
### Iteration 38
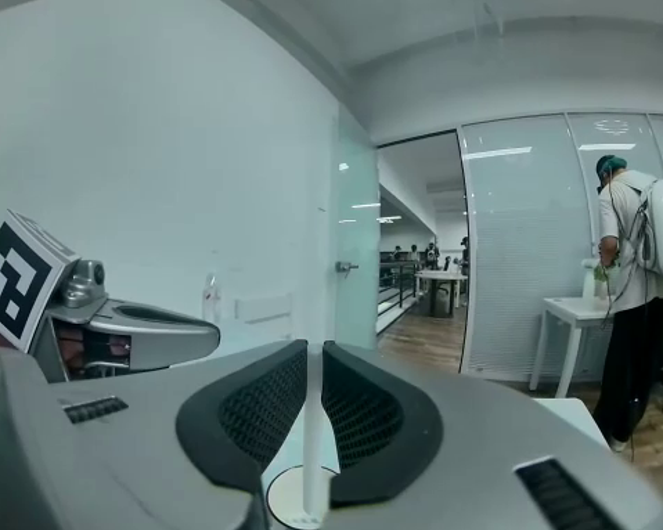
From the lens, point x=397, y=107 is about 1.8 metres away.
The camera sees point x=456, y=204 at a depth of 3.0 metres.

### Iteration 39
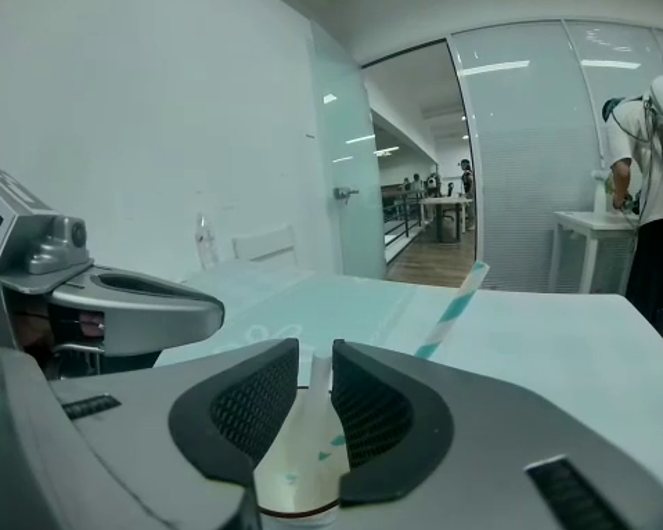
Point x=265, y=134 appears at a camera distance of 0.9 metres.
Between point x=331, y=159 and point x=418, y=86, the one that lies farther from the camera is point x=418, y=86.
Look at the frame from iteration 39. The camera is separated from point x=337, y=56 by 1.1 metres.
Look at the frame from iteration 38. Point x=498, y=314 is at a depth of 1.5 metres.
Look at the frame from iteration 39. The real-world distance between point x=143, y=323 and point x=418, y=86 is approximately 2.9 metres.
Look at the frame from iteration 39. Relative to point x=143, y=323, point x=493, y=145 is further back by 1.1 metres.
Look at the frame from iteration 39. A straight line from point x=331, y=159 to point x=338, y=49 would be 1.1 metres long.
